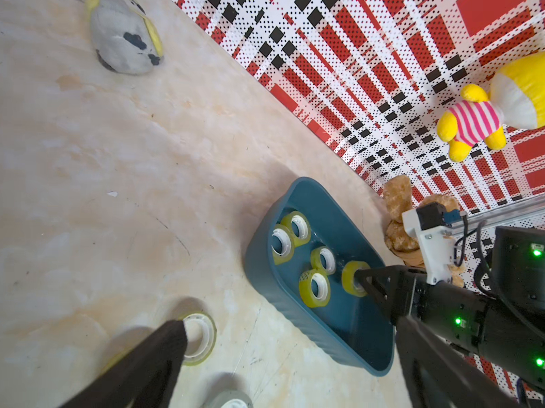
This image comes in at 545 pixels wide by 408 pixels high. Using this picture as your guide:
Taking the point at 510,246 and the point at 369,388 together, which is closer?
the point at 510,246

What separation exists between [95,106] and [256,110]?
236 millimetres

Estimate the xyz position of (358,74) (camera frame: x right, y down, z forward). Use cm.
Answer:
(17.7, -24.7, 45.2)

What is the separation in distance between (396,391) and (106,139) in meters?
0.543

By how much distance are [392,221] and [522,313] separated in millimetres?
400

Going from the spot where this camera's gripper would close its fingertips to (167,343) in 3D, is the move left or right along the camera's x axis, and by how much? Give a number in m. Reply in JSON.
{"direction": "left", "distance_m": 0.046}

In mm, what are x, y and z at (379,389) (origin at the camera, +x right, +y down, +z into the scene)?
(172, 278, 358)

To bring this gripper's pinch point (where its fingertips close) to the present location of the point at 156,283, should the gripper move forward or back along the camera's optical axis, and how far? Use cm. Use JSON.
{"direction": "forward", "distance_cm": 12.2}

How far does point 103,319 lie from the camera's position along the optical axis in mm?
186

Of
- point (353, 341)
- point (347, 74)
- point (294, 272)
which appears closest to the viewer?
point (294, 272)

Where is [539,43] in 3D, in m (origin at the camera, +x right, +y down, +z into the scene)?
(0.446, -0.252, 0.347)

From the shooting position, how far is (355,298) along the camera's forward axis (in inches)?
15.50

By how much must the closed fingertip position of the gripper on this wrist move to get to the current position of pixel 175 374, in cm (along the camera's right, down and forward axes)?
(-4.6, 1.5, 0.1)

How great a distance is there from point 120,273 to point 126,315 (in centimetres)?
3.2

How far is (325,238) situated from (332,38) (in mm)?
342

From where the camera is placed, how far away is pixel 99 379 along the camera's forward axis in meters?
0.067

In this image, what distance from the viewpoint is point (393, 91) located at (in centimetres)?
46.5

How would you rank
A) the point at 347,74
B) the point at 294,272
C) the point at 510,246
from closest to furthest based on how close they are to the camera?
the point at 510,246 < the point at 294,272 < the point at 347,74

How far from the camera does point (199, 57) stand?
0.364m

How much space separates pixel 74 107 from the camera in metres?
0.227

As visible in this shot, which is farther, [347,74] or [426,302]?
[347,74]

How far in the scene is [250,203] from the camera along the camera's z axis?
32.3 cm

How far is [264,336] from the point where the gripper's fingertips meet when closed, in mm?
194

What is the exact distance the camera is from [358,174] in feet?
2.122

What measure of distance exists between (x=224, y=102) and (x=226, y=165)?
11.1cm

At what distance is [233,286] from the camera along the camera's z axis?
0.263 meters
